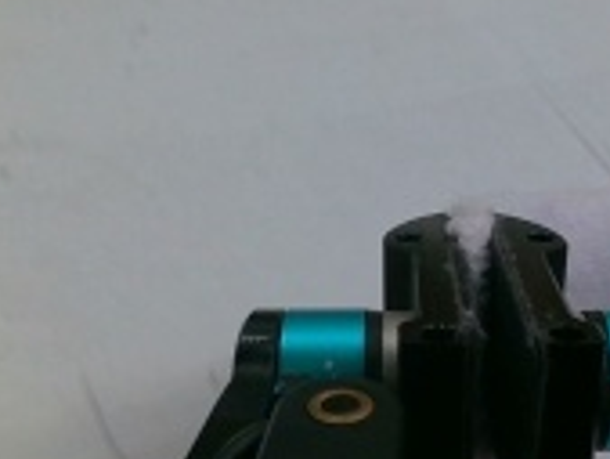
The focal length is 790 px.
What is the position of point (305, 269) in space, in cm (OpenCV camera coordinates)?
(0.0, 0.9, 17.9)

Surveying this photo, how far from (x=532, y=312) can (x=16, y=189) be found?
13.8cm

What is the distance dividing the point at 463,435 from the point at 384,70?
164 millimetres

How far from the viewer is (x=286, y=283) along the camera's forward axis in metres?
0.176

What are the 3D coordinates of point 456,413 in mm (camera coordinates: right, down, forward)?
(16, 19, 79)

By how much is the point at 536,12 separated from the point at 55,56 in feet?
0.497

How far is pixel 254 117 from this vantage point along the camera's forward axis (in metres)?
0.209

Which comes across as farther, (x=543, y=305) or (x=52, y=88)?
(x=52, y=88)

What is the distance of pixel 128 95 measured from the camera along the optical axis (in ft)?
0.685

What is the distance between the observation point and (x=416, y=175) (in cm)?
20.2

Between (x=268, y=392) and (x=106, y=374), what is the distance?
0.084m

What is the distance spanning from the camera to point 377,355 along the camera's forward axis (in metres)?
0.083

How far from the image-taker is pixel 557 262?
9.5 centimetres

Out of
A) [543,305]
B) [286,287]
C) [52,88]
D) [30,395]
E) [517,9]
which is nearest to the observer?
[543,305]

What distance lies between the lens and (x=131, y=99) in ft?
0.683

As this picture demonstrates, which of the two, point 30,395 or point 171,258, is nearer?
point 30,395

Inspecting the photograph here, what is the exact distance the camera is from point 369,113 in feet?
0.706

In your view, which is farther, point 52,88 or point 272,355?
point 52,88

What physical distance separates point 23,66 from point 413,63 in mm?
107

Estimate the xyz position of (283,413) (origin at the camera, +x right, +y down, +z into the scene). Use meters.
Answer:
(-0.002, 0.016, 0.069)

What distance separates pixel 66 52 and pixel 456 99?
0.107 m

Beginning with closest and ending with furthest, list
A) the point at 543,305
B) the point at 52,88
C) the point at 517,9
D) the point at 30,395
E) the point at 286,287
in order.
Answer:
the point at 543,305
the point at 30,395
the point at 286,287
the point at 52,88
the point at 517,9

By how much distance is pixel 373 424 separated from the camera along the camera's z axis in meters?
0.067
